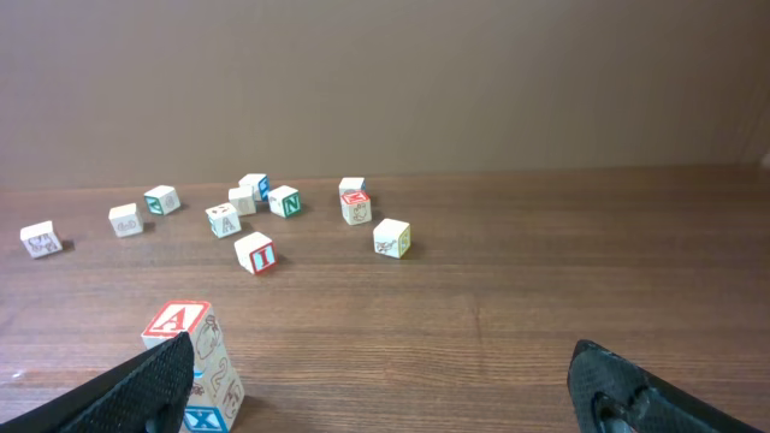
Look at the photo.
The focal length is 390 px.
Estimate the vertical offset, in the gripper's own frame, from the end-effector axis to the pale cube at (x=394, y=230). Go 11.8 cm down.
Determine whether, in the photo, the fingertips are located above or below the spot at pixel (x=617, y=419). The fingertips appear above the spot at pixel (x=617, y=419) in the photo.
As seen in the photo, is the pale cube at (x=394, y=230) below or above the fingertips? The pale cube at (x=394, y=230) appears above the fingertips in the photo.
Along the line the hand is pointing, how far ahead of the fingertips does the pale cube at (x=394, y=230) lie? 30.5 cm or so.
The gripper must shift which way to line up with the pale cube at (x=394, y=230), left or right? Easy: right.
